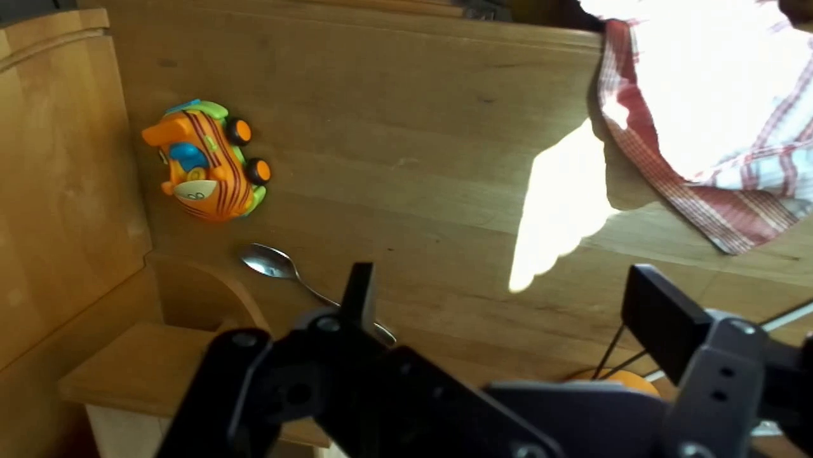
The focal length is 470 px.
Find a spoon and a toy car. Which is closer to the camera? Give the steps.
Spoon: pixel (270, 261), depth ~ 53.1 cm
Toy car: pixel (213, 166), depth ~ 44.5 cm
Compare the depths: 44.5 < 53.1
Closer to the camera: toy car
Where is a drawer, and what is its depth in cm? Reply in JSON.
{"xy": [127, 366], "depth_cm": 36.0}
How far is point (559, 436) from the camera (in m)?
0.082
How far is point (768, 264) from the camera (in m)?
0.436
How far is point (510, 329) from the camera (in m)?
0.522
